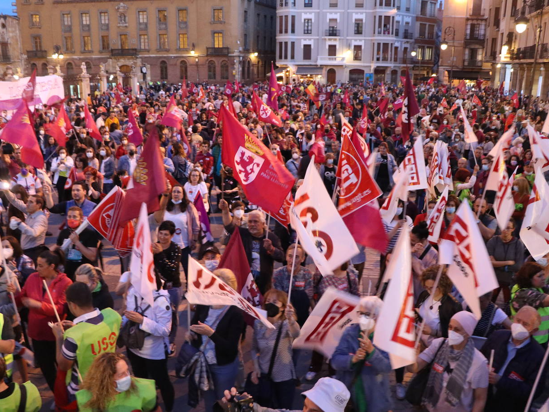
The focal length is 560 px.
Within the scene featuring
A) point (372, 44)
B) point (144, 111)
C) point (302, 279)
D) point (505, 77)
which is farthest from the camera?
point (372, 44)

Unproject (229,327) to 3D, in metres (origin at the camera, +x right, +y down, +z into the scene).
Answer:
(-0.35, 0.94, 4.37)

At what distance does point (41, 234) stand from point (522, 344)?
508 centimetres

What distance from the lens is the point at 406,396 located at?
4.45m

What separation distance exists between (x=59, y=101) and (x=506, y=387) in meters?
13.9

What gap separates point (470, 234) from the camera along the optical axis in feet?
14.9

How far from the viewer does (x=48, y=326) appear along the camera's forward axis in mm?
4875

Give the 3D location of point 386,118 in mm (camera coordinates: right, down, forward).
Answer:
(3705, -2882, 18602)

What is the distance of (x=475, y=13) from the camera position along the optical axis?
212ft

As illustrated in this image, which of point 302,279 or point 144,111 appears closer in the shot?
point 302,279

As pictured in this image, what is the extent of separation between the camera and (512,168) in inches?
416

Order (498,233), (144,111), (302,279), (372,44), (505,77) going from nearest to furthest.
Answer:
1. (302,279)
2. (498,233)
3. (144,111)
4. (505,77)
5. (372,44)

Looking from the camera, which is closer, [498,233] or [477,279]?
[477,279]

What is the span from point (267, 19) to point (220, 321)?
232ft

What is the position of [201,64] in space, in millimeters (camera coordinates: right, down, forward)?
(-8156, -15782, 63235)

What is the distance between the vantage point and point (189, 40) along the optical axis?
207 ft

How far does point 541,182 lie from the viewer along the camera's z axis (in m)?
6.49

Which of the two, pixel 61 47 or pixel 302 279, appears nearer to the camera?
pixel 302 279

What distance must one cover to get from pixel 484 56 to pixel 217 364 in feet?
221

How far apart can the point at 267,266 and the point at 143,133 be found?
34.3 feet

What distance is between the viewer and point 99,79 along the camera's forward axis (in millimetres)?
38336

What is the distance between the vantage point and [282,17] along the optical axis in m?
61.3

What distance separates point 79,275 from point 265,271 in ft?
7.12
